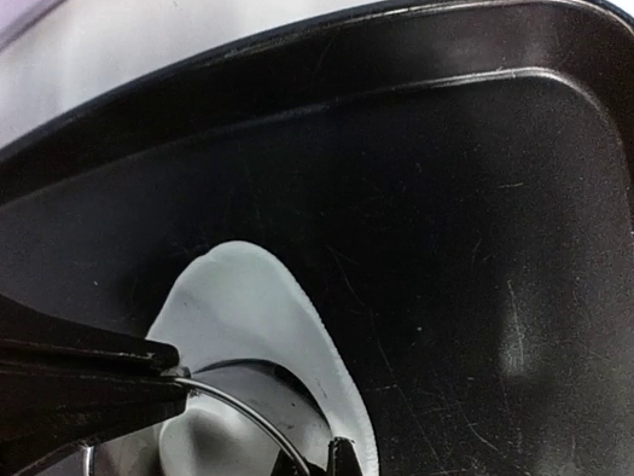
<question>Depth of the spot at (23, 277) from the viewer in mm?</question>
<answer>~147 millimeters</answer>
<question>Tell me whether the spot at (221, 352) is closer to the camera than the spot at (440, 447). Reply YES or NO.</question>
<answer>NO</answer>
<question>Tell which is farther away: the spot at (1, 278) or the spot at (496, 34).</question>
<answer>The spot at (1, 278)</answer>
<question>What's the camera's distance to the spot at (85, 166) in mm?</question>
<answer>~139 millimeters</answer>
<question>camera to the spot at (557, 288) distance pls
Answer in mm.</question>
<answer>~94 millimeters</answer>
